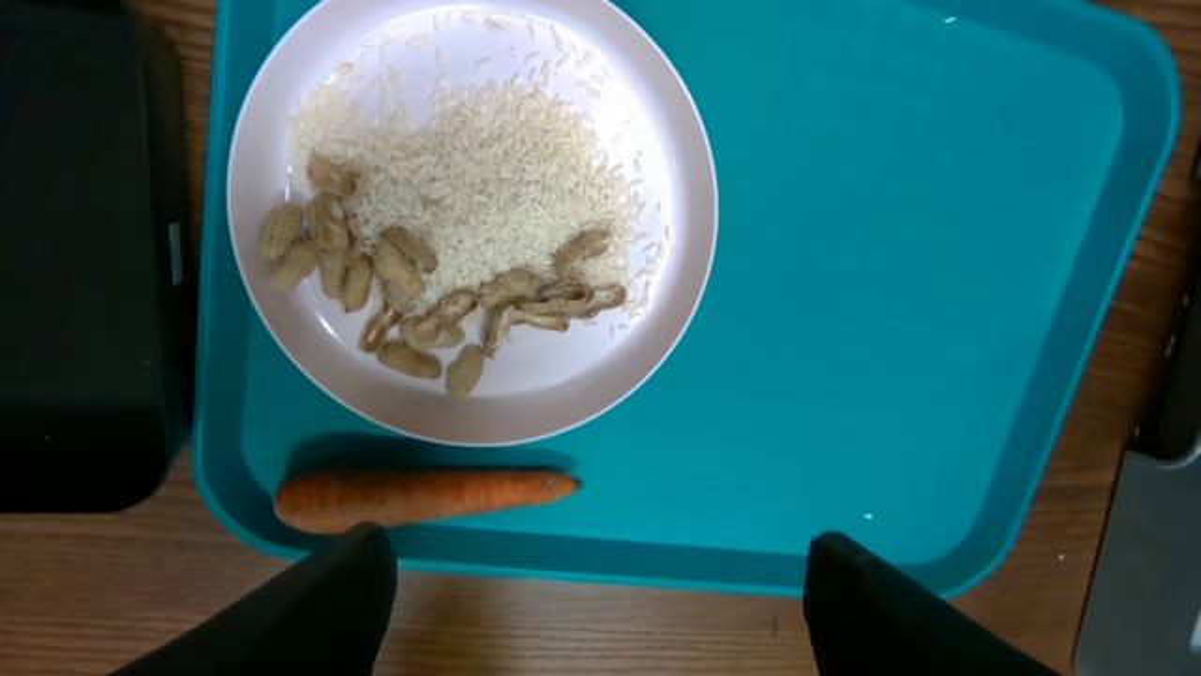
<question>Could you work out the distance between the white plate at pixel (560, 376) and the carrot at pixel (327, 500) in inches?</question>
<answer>Best guess: 4.3 inches.</answer>
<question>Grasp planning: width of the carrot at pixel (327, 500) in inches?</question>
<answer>Around 0.8 inches, I'd say.</answer>
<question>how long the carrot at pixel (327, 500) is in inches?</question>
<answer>It comes to about 4.9 inches.</answer>
